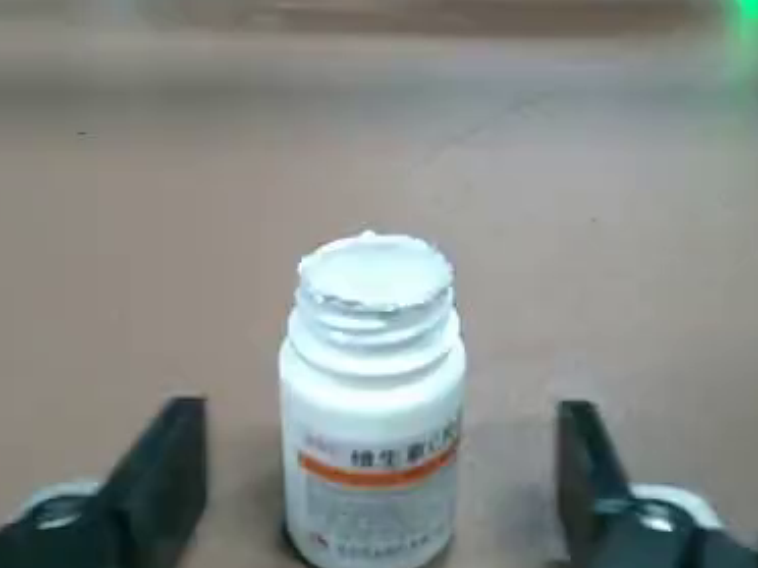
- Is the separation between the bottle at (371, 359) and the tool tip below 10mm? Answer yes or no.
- No.
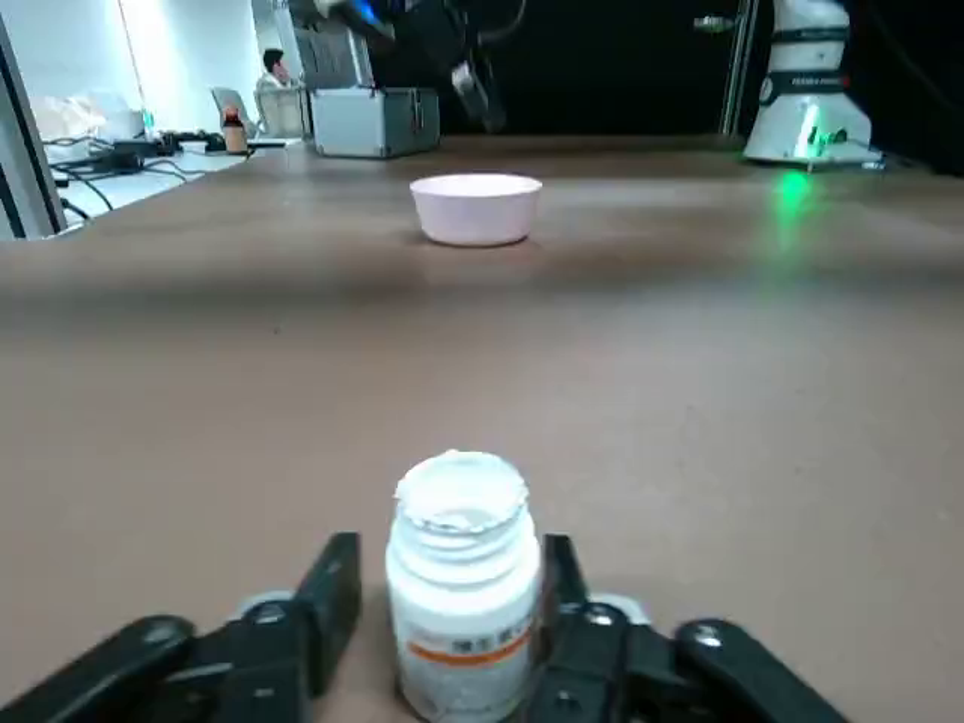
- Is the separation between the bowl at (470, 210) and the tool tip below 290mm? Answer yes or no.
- No.
